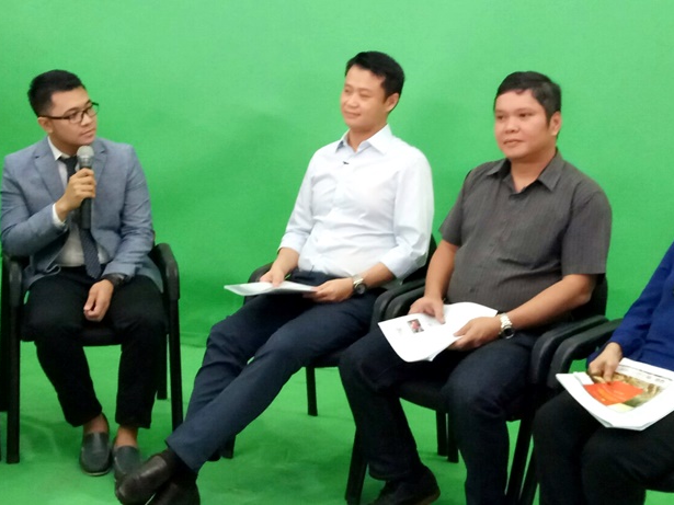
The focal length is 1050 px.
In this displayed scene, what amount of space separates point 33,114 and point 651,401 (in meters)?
3.07

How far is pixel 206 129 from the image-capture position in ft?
14.7

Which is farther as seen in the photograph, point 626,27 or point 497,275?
point 626,27

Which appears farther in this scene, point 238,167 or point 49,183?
point 238,167

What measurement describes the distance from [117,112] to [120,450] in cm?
171

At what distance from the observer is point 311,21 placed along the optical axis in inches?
168

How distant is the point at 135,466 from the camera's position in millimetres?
3307

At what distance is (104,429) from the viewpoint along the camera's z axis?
3451 millimetres

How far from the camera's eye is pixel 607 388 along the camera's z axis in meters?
2.55

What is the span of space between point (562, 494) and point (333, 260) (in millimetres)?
1198

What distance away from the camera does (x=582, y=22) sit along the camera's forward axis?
3.90 meters

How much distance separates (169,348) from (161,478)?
63 centimetres

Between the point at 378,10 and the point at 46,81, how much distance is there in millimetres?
1386

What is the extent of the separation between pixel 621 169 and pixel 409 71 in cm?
90

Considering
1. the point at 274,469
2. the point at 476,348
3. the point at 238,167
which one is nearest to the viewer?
the point at 476,348

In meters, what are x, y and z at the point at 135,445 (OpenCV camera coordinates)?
(-0.65, 0.62, 3.39)

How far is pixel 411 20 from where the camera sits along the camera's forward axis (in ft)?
13.6

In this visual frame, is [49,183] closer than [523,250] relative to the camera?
No

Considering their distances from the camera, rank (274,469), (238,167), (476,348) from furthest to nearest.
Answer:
(238,167) → (274,469) → (476,348)

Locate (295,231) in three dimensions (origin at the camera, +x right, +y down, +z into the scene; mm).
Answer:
(-145, -72, 3670)

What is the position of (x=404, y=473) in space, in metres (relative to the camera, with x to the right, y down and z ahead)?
(0.19, 0.62, 2.97)

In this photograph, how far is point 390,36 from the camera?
164 inches

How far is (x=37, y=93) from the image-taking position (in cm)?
347
